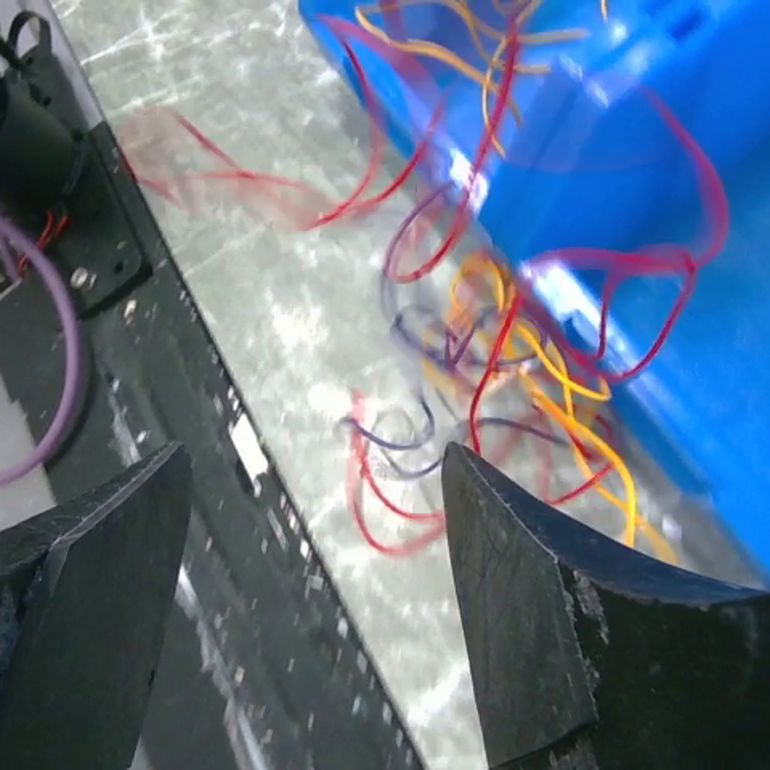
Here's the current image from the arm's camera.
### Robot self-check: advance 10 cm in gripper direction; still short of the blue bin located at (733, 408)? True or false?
false

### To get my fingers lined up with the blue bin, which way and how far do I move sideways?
15.8 cm right

